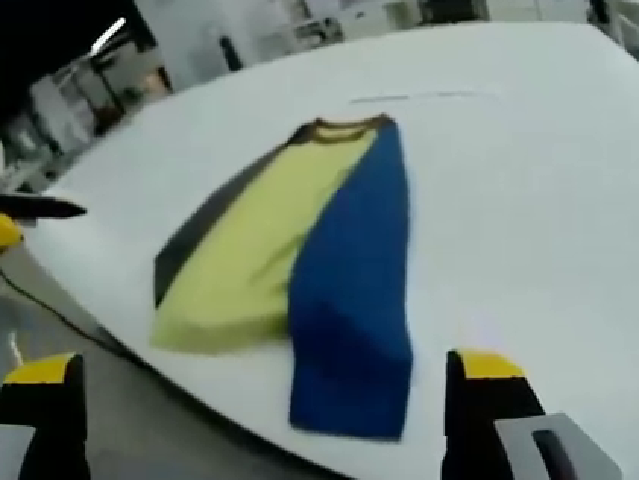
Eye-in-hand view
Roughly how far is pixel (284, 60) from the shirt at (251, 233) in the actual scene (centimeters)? About 108.4 centimeters
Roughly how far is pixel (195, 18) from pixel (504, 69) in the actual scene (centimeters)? About 301.1 centimeters
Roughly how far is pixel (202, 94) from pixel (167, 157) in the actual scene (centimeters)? About 65.7 centimeters
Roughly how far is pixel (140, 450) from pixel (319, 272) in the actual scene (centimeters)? About 24.4 centimeters
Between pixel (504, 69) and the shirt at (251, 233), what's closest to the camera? The shirt at (251, 233)
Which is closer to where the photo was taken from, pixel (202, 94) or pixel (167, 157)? Pixel (167, 157)
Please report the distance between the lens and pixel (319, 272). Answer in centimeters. About 27.9 centimeters
